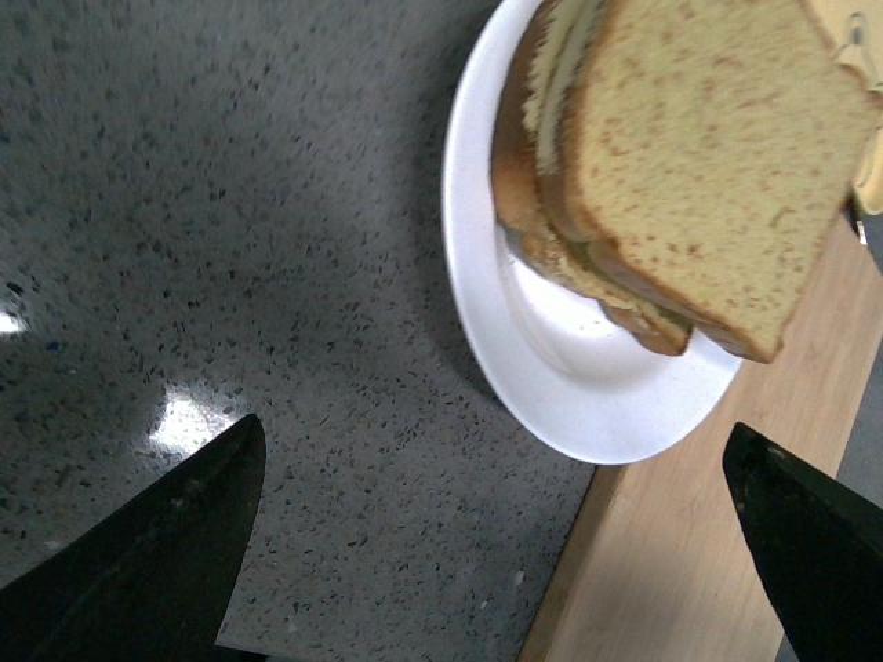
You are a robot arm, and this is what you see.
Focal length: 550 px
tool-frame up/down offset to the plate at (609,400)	Down by 6.7 cm.
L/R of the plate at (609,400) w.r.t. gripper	Right.
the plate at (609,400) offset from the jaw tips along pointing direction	10.3 cm.
